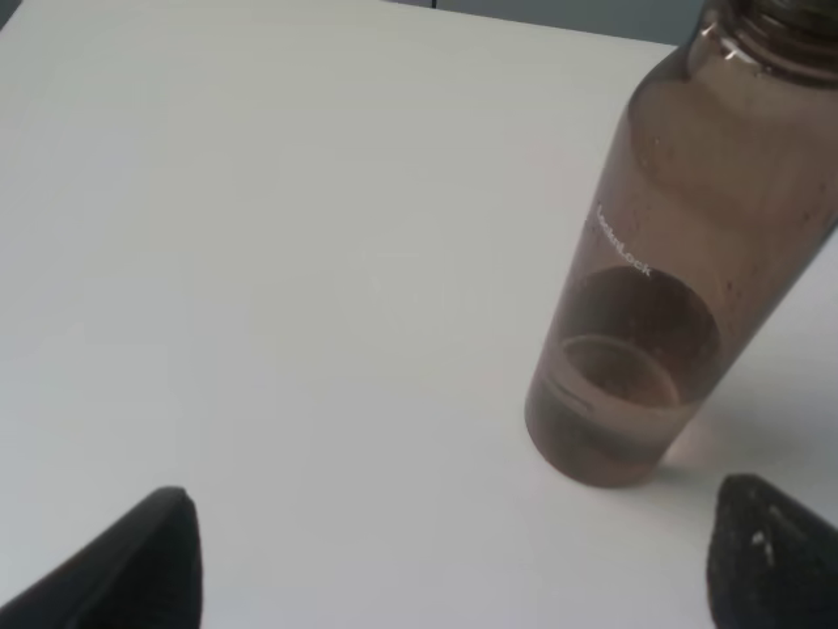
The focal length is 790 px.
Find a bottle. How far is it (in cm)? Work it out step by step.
Position in the image: (714, 210)
Edges: (594, 202), (801, 272)
Size in the image = √((801 - 594)² + (272 - 202)²) = 219 px
Actual size ≈ 6.0 cm
Distance = focal length × actual size / size in the image = 790 × 6.0 / 219 = 21.6 cm
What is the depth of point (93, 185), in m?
0.396
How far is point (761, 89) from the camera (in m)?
0.184
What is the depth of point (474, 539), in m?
0.307
